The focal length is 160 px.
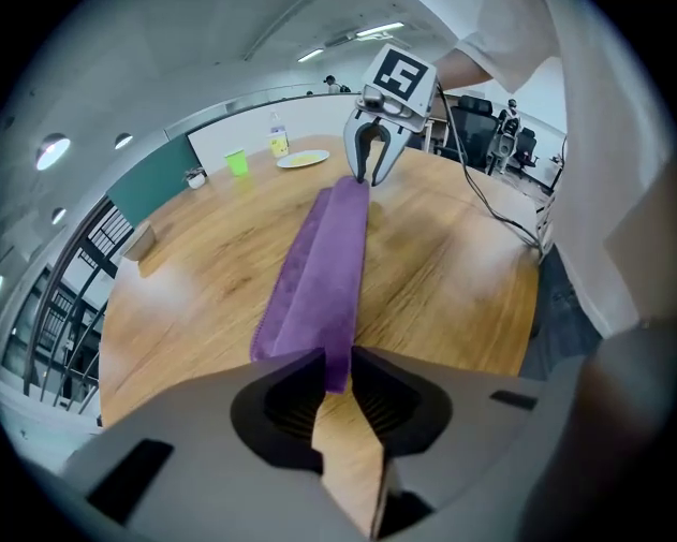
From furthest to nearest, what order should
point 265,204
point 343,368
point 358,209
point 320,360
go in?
point 265,204 > point 358,209 > point 343,368 > point 320,360

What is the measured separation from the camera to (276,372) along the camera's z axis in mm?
63

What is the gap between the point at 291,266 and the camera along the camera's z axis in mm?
178

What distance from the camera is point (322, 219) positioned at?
0.716 ft

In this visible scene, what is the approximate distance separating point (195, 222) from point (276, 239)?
25.3 centimetres

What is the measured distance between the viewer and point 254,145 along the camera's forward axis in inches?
22.99

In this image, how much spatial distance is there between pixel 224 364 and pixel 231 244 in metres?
0.172

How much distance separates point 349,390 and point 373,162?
45.5cm

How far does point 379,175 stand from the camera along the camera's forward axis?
0.751ft

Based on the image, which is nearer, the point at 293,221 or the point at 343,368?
the point at 343,368

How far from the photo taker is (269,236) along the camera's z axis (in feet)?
0.709

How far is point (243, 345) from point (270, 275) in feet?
0.260

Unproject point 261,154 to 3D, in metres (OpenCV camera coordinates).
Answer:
(-0.337, -0.512, 0.572)

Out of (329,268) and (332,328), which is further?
(329,268)

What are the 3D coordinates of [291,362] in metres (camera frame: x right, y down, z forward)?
(-0.024, 0.047, 0.075)

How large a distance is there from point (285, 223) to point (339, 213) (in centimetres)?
8.3

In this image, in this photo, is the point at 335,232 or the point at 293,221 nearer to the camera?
the point at 335,232

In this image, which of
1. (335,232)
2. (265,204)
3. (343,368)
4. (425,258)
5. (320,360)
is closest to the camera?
(320,360)

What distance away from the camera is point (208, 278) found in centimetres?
18.1

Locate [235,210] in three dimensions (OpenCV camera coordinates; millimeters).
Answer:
(-207, -121, 280)

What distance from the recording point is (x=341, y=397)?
0.102 m

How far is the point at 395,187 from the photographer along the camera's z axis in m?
0.273

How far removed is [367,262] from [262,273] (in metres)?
0.121
